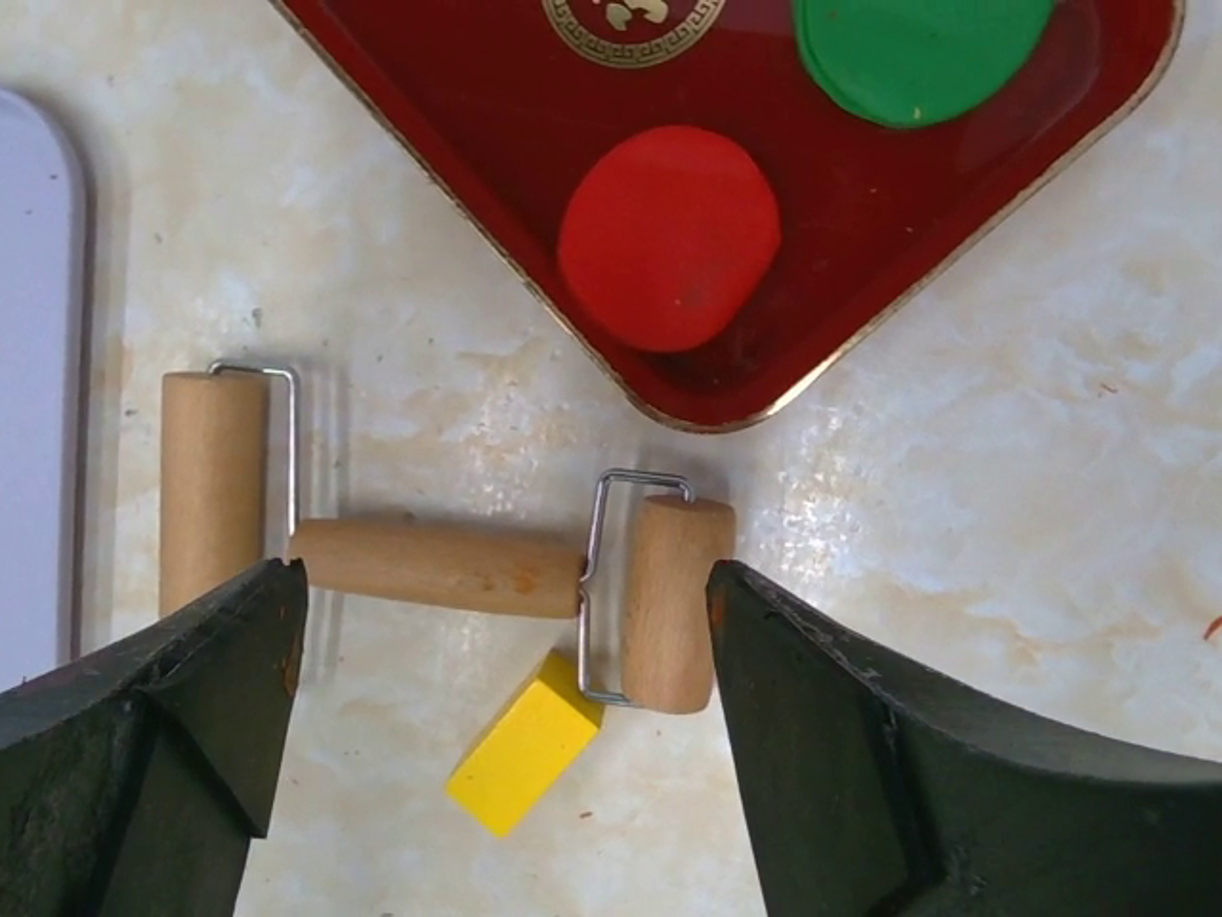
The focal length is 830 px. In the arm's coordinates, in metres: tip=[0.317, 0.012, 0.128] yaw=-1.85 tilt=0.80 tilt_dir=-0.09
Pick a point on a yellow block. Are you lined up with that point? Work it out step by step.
Yellow block: pixel (537, 736)
Going straight down, the gripper lands at: (578, 499)
Gap right in the image ≈ -0.009 m
Gap up in the image ≈ -0.069 m
Image right, in the arm's axes = (cos(yaw), sin(yaw)) = (cos(-1.85), sin(-1.85)) = (-0.276, -0.961)
Image up, in the arm's axes = (-sin(yaw), cos(yaw)) = (0.961, -0.276)
Move = gap right × image right + gap up × image up = -0.009 × (-0.276, -0.961) + (-0.069) × (0.961, -0.276) = (-0.064, 0.028) m
New position = tip + move = (0.317, 0.012) + (-0.064, 0.028) = (0.253, 0.040) m
Distance to move = √((-0.064)² + 0.028²) = 0.070 m
Lined up (within 0.02 m)? 0.070 ≥ 0.02, so no
